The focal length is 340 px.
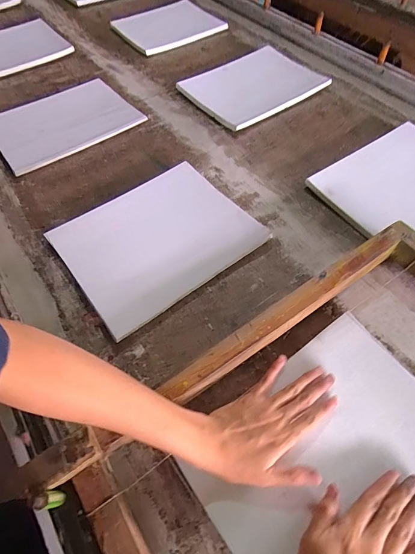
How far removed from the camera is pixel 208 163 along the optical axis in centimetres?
62.9

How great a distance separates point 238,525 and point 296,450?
9.1 cm

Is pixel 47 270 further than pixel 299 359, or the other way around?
pixel 47 270

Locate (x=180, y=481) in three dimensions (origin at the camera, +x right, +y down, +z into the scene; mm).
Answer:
(-28, 214, 356)

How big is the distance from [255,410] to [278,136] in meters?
0.53

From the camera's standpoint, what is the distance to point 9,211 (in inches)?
22.55

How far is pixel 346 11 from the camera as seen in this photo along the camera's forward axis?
3.772 feet

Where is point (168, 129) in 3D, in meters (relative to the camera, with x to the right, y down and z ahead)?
(-0.079, -0.302, 0.693)

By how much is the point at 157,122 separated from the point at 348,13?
92.8 centimetres

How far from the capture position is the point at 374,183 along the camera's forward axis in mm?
572

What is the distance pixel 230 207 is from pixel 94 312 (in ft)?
0.88

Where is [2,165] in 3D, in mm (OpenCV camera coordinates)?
(-384, -209, 635)

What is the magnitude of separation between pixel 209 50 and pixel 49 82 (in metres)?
0.42

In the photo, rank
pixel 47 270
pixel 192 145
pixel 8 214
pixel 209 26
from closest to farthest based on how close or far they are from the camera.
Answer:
pixel 47 270
pixel 8 214
pixel 192 145
pixel 209 26

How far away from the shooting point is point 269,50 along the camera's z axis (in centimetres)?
83.2

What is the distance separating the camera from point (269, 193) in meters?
0.58

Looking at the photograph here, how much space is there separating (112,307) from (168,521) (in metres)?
0.26

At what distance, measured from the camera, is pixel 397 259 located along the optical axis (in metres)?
0.48

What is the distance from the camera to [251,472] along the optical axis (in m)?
0.33

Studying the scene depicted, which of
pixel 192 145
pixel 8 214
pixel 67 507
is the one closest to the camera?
pixel 67 507

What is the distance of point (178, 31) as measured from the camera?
3.072 feet

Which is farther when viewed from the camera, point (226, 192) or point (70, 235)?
point (226, 192)

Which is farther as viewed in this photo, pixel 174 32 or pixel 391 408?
pixel 174 32
